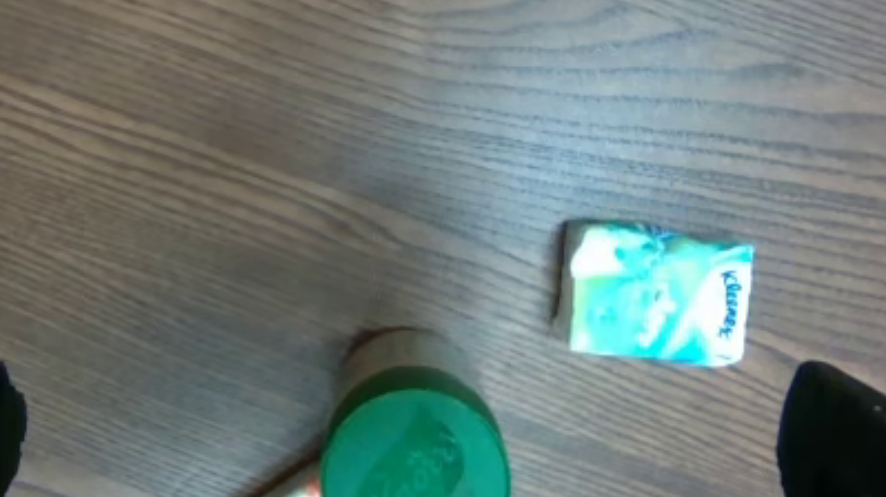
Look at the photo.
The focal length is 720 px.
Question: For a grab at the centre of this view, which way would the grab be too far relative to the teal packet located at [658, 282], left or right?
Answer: left

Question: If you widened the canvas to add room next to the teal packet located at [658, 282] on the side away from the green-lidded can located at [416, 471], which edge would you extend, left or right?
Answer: right

